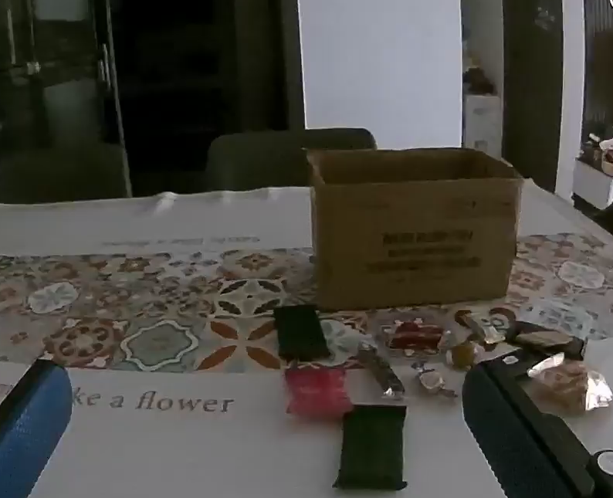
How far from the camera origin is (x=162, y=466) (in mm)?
330

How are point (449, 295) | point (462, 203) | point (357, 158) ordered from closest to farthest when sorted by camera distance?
point (462, 203), point (449, 295), point (357, 158)

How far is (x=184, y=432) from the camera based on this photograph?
36.5 centimetres

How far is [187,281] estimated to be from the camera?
0.615 meters

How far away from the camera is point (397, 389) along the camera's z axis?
392mm

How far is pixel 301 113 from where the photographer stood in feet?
5.375

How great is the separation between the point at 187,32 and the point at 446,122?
1.041 meters

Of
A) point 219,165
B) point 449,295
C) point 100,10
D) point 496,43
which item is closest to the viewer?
point 449,295

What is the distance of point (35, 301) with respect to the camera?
564 mm

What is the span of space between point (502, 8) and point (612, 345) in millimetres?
3637

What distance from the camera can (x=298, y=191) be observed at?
0.950m

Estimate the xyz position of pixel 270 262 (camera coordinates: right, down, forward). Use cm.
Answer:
(-5.0, 2.0, 66.2)

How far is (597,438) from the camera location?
0.323 meters

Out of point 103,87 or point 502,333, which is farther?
point 103,87

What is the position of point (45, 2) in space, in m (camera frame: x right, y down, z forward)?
(-1.032, -0.989, 1.509)

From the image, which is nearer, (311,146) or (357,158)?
(357,158)

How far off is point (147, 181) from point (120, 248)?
1.236m

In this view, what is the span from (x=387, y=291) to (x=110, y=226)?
541 millimetres

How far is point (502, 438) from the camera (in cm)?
8.8

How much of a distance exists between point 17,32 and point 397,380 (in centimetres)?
197.9

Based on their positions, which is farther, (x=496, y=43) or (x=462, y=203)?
(x=496, y=43)

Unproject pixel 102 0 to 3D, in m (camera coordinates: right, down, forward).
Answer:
(-0.771, -0.955, 1.520)

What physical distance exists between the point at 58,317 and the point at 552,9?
323.8 cm
